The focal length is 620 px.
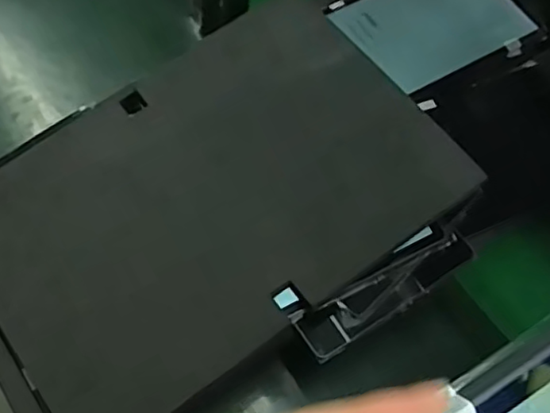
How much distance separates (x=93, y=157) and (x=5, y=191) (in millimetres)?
79

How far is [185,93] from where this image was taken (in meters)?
0.558

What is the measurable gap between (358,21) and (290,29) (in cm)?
27.6

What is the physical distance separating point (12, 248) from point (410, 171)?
0.342 m

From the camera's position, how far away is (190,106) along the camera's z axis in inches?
21.86

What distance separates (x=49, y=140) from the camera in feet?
1.787

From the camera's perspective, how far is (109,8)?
856mm

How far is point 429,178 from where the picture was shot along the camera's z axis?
52.4 cm

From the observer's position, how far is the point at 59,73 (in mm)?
759

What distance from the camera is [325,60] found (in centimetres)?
57.1

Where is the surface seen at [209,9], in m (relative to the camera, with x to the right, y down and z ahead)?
(-0.077, -0.226, 0.733)

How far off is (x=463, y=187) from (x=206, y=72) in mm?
243

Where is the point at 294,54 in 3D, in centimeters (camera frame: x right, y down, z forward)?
(1.6, -13.6, 57.1)

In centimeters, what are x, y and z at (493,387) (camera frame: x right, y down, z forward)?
(6.2, 5.2, 17.7)

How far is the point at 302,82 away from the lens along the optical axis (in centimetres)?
56.3

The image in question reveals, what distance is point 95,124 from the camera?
55.2 cm
